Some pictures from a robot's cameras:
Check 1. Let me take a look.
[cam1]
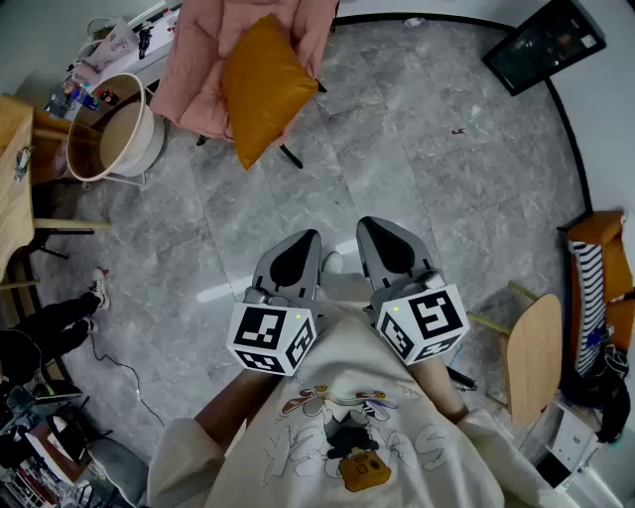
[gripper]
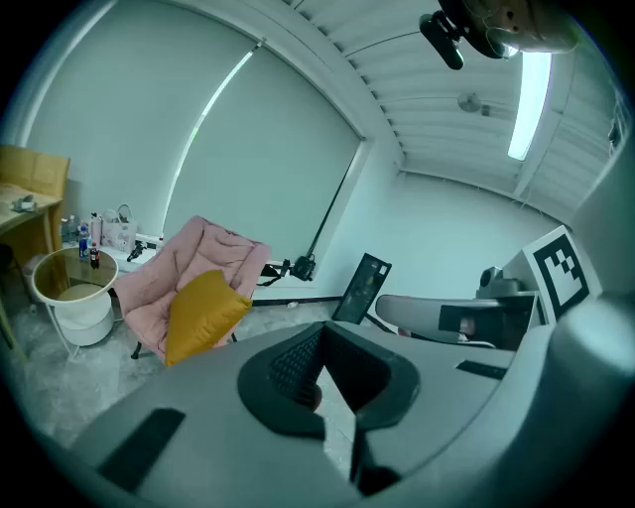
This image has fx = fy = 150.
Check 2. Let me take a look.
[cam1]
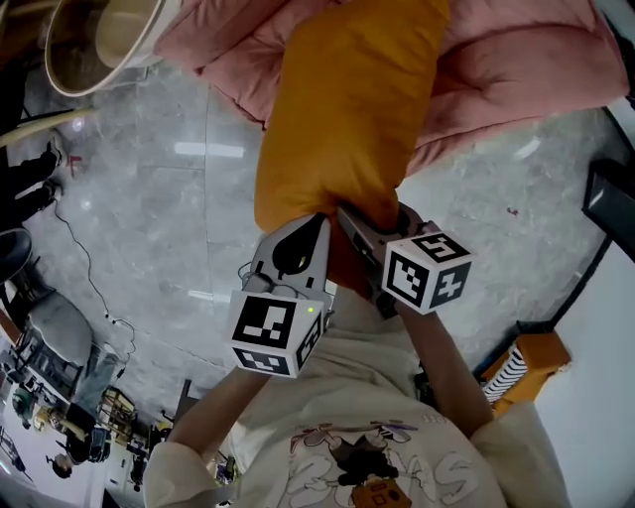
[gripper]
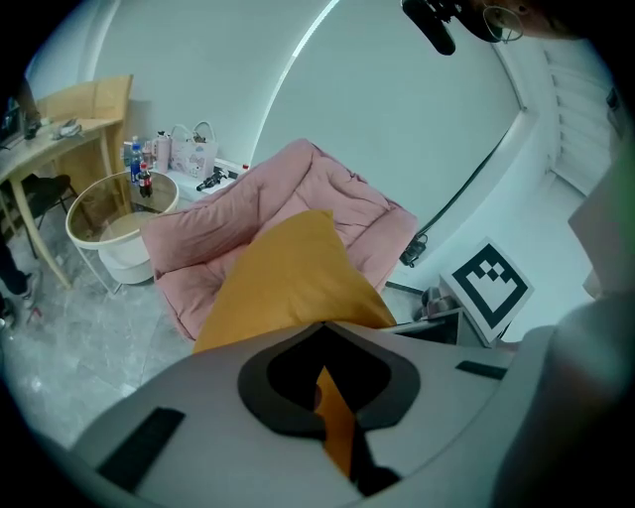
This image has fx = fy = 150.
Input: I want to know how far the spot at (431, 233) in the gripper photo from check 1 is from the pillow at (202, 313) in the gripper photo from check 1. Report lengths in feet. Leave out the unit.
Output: 8.6
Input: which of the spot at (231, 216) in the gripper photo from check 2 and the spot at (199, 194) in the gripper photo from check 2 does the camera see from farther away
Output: spot at (199, 194) in the gripper photo from check 2
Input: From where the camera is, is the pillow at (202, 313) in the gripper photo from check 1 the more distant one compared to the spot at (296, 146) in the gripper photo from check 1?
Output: No
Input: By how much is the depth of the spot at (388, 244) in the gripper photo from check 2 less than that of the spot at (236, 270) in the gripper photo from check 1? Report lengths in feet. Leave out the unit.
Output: 1.4
